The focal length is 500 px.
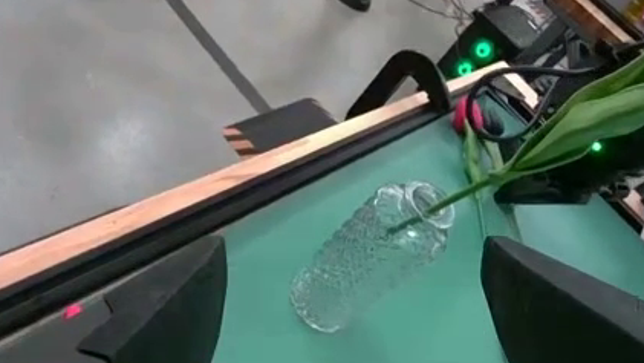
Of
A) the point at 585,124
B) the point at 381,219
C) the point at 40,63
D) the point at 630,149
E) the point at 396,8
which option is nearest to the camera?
the point at 585,124

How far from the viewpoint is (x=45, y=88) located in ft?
4.806

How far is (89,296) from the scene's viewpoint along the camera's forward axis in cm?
29.8

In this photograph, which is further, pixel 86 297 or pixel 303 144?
pixel 303 144

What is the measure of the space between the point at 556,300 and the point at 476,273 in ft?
1.385

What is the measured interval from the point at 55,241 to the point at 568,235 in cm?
54.5

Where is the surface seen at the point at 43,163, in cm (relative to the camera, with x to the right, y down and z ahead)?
(-75.3, -5.0, 132.2)

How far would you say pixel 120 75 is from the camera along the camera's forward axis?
1631mm

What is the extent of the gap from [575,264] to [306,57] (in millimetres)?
1813

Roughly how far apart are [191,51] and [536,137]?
183.0 cm

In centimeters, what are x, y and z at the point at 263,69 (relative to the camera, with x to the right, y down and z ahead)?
(-23.8, -45.6, 201.9)

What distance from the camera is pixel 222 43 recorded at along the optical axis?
199.3 cm

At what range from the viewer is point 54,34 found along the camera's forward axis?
5.260ft

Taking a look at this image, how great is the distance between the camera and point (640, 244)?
662 millimetres

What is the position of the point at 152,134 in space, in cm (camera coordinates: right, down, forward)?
(-53.5, -15.0, 155.2)

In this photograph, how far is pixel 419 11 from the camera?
10.261 feet

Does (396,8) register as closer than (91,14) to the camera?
No

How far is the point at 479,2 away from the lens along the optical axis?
373.2 centimetres

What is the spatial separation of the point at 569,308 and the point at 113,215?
30.9 centimetres

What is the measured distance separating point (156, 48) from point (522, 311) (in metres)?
1.888

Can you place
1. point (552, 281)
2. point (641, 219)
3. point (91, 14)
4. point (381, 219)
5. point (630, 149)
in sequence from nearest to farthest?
point (552, 281) < point (381, 219) < point (630, 149) < point (641, 219) < point (91, 14)

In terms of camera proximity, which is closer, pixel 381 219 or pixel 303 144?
pixel 381 219

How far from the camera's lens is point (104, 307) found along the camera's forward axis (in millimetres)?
70
